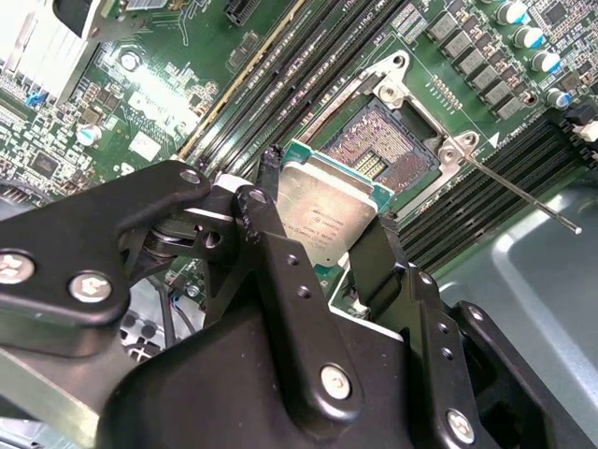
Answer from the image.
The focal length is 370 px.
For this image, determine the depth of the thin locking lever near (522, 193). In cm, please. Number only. 15.0
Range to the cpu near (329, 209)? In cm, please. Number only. 14.6
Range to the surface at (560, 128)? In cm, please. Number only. 17.3
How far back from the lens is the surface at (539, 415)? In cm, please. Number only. 8.4
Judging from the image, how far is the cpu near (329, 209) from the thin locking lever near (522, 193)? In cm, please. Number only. 8.0
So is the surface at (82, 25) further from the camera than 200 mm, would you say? Nope
